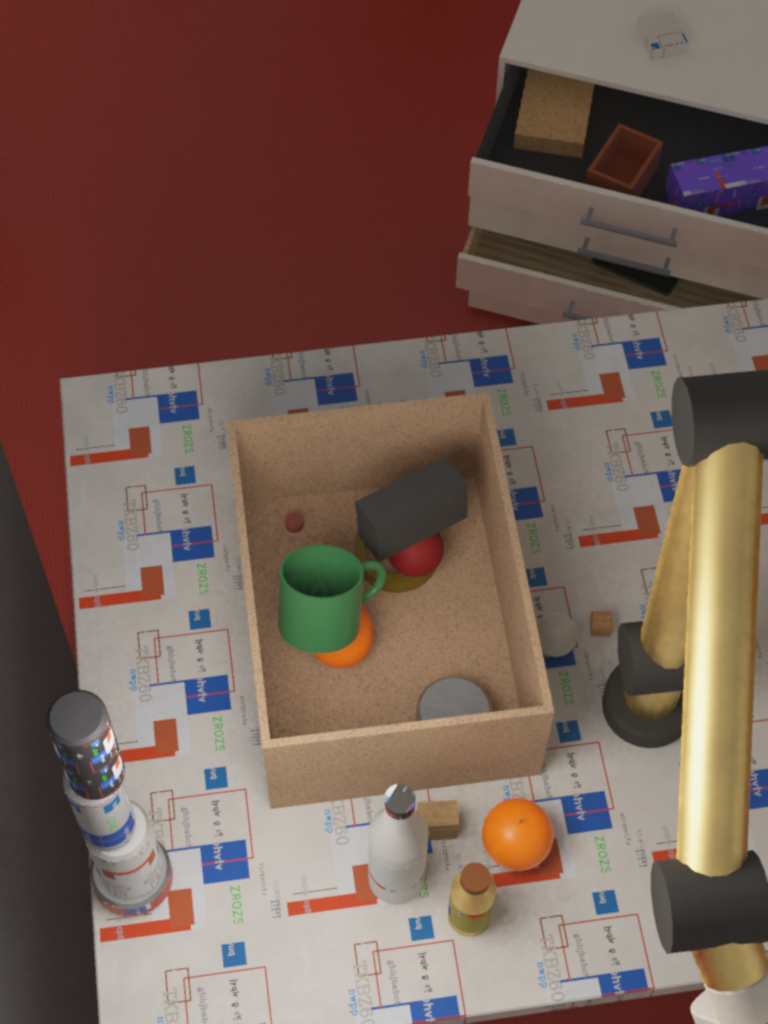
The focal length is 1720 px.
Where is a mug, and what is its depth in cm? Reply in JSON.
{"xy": [323, 614], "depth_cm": 182.9}
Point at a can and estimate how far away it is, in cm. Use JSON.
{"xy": [86, 744], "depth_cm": 147.4}
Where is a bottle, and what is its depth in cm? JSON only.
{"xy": [397, 848], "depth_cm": 170.3}
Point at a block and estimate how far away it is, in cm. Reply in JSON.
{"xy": [440, 819], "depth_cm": 183.7}
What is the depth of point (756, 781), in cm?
191.0
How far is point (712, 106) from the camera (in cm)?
287.6
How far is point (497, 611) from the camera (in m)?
2.011
